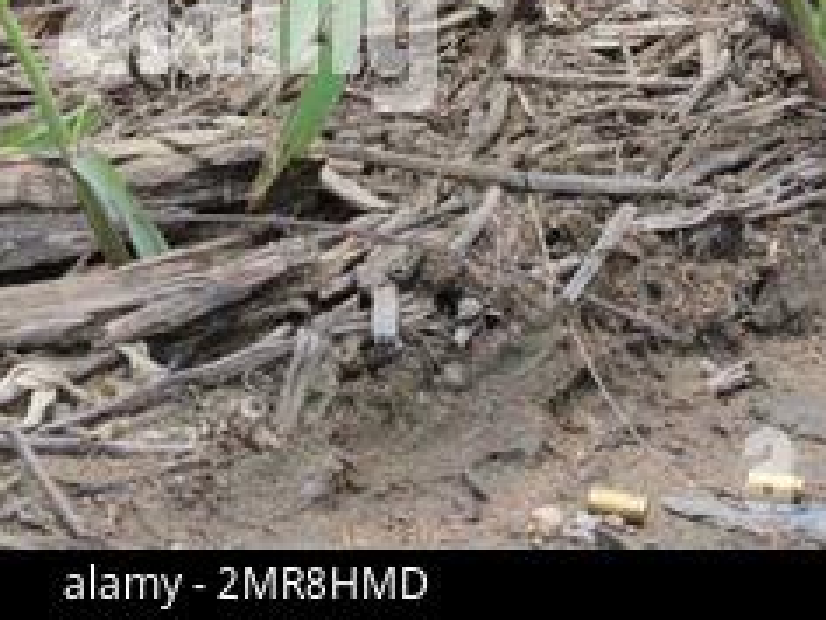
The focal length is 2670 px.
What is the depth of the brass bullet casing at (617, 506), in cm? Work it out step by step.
Edges: (585, 497), (649, 512)
Real size: about 4.3 cm
Size in pixels = sqrt((649 - 585)^2 + (512 - 497)^2) = 66 px
Distance = focal length * real size / size in pixels = 2670 * 4.3 / 66 = 174.0 cm
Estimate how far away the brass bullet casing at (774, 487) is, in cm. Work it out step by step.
Edges: (744, 483), (805, 489)
Real size: about 4.0 cm
Size in pixels = sqrt((805 - 744)^2 + (489 - 483)^2) = 61 px
Distance = focal length * real size / size in pixels = 2670 * 4.0 / 61 = 175.1 cm
